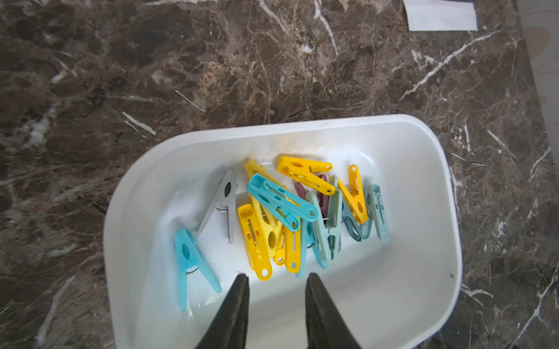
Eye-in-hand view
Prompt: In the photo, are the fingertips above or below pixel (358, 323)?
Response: above

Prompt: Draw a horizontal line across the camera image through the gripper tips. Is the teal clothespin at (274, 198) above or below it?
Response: above

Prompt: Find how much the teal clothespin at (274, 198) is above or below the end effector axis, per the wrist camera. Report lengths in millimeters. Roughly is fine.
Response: 9 up

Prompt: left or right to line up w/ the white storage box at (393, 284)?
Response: right

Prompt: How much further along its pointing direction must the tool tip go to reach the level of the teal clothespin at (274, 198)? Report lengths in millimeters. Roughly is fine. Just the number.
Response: 57

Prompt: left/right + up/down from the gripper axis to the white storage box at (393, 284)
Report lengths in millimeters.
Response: 118 right and 93 down

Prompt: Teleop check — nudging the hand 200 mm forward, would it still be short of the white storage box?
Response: nope

